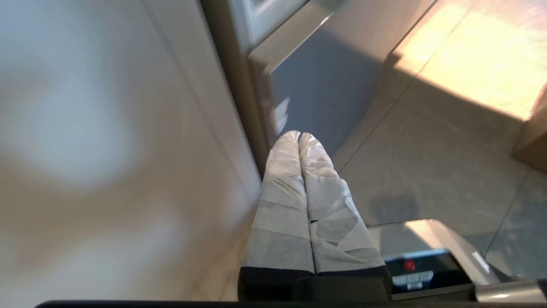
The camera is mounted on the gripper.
lens-to-surface at x=105, y=177 distance: 398 mm
direct distance the surface at x=104, y=135–the surface at x=193, y=74: 151 mm
the surface at x=193, y=74 rearward offset from the surface at x=104, y=135: 62 mm
the surface at x=383, y=204 or the surface at x=201, y=224 farther away: the surface at x=383, y=204
the surface at x=201, y=224 to the surface at x=383, y=204 straight line: 757 mm
the surface at x=511, y=23 camera depth: 1486 mm
